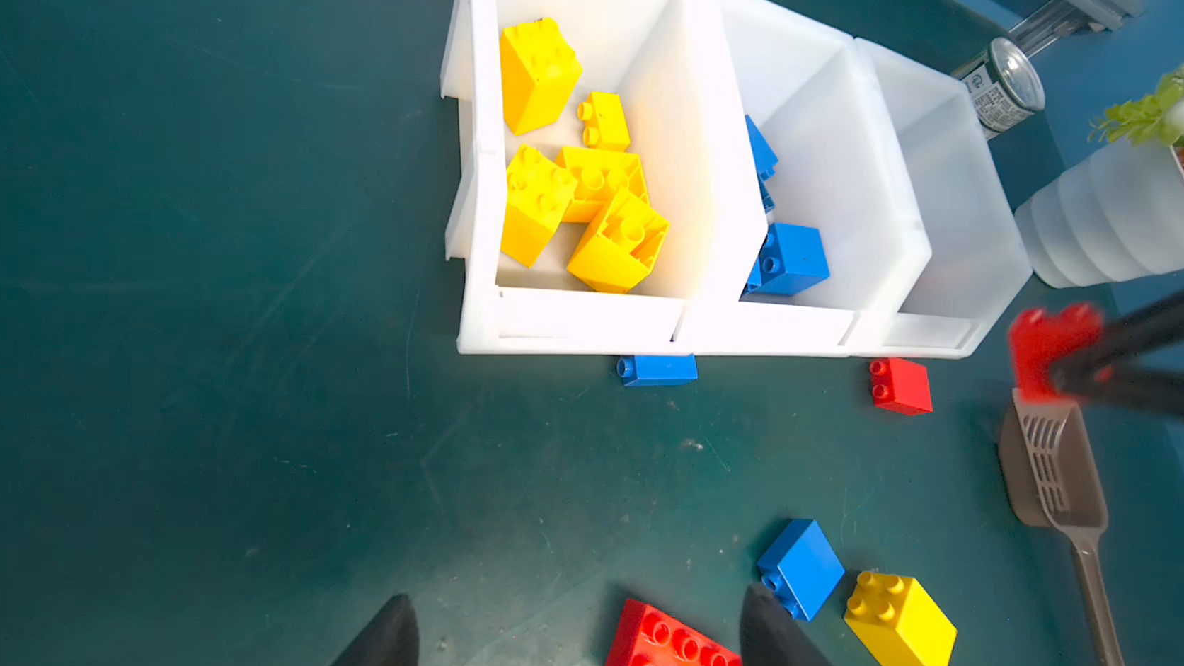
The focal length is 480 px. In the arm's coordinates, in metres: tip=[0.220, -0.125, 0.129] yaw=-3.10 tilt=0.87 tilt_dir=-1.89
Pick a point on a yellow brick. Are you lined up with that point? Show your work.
Yellow brick: at (539, 66)
Spot straight below the gripper: (460, 550)
Gap right in the image: about 0.016 m
Gap up in the image: about 0.208 m
Image right, in the arm's axes = (cos(yaw), sin(yaw)) = (cos(-3.10), sin(-3.10)) = (-0.999, -0.042)
Image up, in the arm's axes = (-sin(yaw), cos(yaw)) = (0.042, -0.999)
Move = gap right * image right + gap up * image up = 0.016 * (-0.999, -0.042) + 0.208 * (0.042, -0.999) = (-0.007, -0.208) m
Target = tip + move = (0.220, -0.125) + (-0.007, -0.208) = (0.213, -0.333) m
Distance to move = sqrt((-0.007)^2 + (-0.208)^2) = 0.208 m
Lined up (within 0.02 m)? 0.208 >= 0.02, so no
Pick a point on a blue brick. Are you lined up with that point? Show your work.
Blue brick: at (799, 564)
Spot straight below the gripper: (460, 550)
Gap right in the image: about 0.173 m
Gap up in the image: about -0.012 m
Image right, in the arm's axes = (cos(yaw), sin(yaw)) = (cos(-3.10), sin(-3.10)) = (-0.999, -0.042)
Image up, in the arm's axes = (-sin(yaw), cos(yaw)) = (0.042, -0.999)
Move = gap right * image right + gap up * image up = 0.173 * (-0.999, -0.042) + (-0.012) * (0.042, -0.999) = (-0.173, 0.005) m
Target = tip + move = (0.220, -0.125) + (-0.173, 0.005) = (0.047, -0.120) m
Distance to move = sqrt((-0.173)^2 + 0.005^2) = 0.173 m
Lined up (within 0.02 m)? 0.173 >= 0.02, so no
